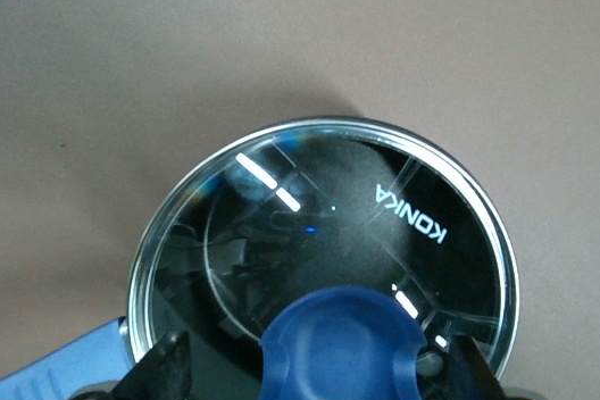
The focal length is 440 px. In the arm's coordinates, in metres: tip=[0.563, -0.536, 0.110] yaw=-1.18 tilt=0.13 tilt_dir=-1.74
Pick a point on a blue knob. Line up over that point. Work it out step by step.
Blue knob: at (342, 372)
Where the gripper would land: (320, 360)
Gap right in the picture ≈ 0.007 m
Gap up in the picture ≈ 0.001 m
Picture right, in the arm's axes = (cos(yaw), sin(yaw)) = (cos(-1.18), sin(-1.18)) = (0.381, -0.925)
Picture up, in the arm's axes = (-sin(yaw), cos(yaw)) = (0.925, 0.381)
Move = gap right × picture right + gap up × picture up = 0.007 × (0.381, -0.925) + 0.001 × (0.925, 0.381) = (0.004, -0.006) m
Goal = tip + move = (0.563, -0.536) + (0.004, -0.006) = (0.567, -0.542) m
Distance to move = √(0.004² + (-0.006)²) = 0.007 m
Lined up already (within 0.02 m)? 0.007 < 0.02, so yes
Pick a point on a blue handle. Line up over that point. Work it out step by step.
Blue handle: at (48, 384)
Where the gripper would land: (320, 360)
Gap right in the picture ≈ -0.116 m
Gap up in the picture ≈ -0.021 m
Picture right, in the arm's axes = (cos(yaw), sin(yaw)) = (cos(-1.18), sin(-1.18)) = (0.381, -0.925)
Picture up, in the arm's axes = (-sin(yaw), cos(yaw)) = (0.925, 0.381)
Move = gap right × picture right + gap up × picture up = -0.116 × (0.381, -0.925) + (-0.021) × (0.925, 0.381) = (-0.064, 0.099) m
Goal = tip + move = (0.563, -0.536) + (-0.064, 0.099) = (0.499, -0.437) m
Distance to move = √((-0.064)² + 0.099²) = 0.118 m
Lined up already (within 0.02 m)? 0.118 ≥ 0.02, so no
